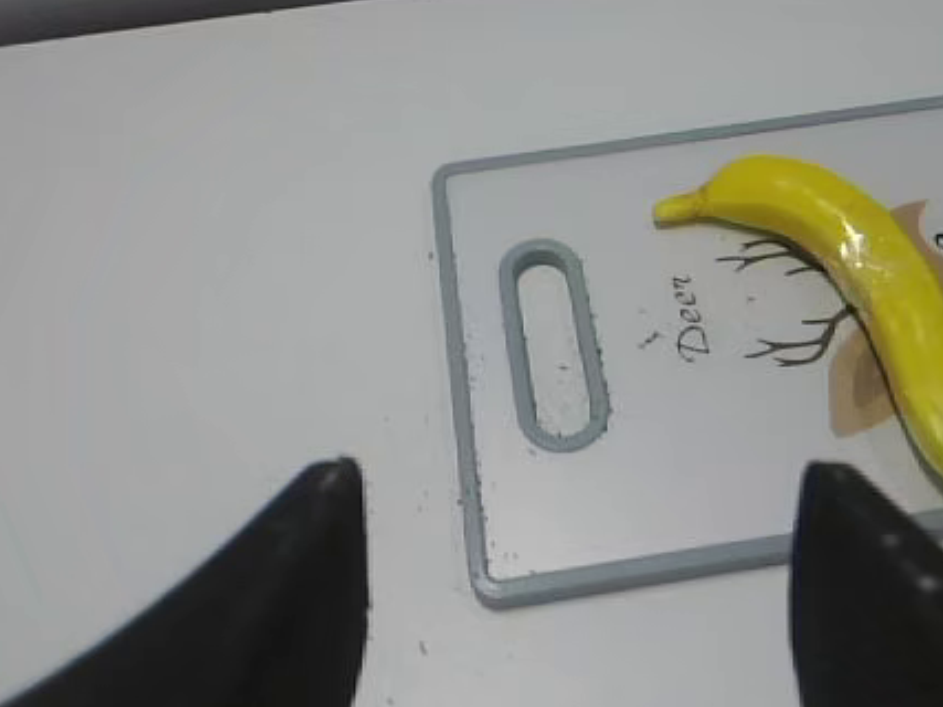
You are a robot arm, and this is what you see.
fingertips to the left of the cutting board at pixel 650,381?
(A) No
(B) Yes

B

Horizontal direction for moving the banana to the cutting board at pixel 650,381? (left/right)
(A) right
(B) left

B

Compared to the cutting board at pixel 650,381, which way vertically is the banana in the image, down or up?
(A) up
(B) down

A

